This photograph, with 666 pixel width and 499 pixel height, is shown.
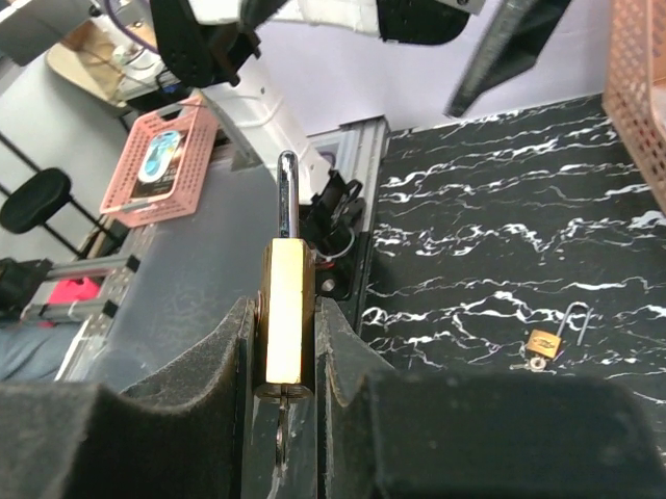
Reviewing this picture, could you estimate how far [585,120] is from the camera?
0.689 metres

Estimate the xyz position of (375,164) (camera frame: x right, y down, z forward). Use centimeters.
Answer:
(7.4, -15.2, 81.5)

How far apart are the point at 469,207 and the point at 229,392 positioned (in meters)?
0.630

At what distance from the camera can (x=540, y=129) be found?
2.337 ft

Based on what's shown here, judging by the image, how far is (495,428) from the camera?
0.104 ft

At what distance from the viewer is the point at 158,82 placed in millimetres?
1356

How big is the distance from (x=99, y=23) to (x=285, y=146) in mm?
1108

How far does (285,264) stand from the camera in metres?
0.122

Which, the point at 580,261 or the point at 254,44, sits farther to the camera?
the point at 580,261

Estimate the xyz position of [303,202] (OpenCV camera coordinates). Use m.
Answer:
(-0.039, -0.061, 0.586)

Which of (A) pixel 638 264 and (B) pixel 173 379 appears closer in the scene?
(B) pixel 173 379

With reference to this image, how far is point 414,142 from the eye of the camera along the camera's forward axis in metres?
0.807

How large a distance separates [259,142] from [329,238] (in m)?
0.177

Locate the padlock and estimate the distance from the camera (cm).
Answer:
(286, 301), 11.8 cm

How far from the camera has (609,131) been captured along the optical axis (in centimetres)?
66.0

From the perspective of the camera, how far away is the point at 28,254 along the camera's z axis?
203.1cm

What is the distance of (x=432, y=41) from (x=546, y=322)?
1.179ft

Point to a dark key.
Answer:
(283, 419)

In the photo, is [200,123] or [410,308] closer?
[410,308]
